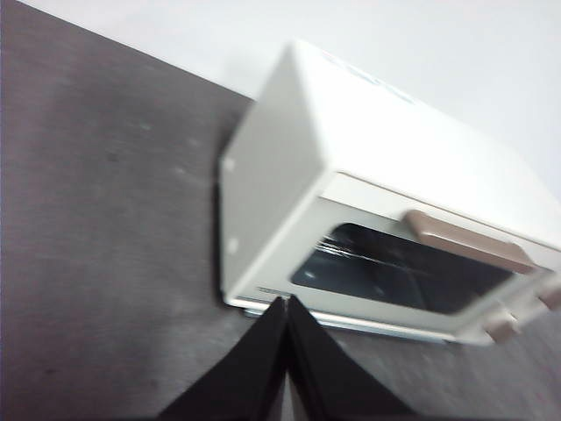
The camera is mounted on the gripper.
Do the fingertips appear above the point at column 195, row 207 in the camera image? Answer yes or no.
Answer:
No.
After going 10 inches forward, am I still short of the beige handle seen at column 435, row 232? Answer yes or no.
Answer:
No
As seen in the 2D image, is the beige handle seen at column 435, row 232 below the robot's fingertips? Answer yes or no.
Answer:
No.
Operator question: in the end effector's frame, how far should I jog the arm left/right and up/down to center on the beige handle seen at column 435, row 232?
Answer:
The gripper should go 4.2 inches to the right and 1.8 inches down.
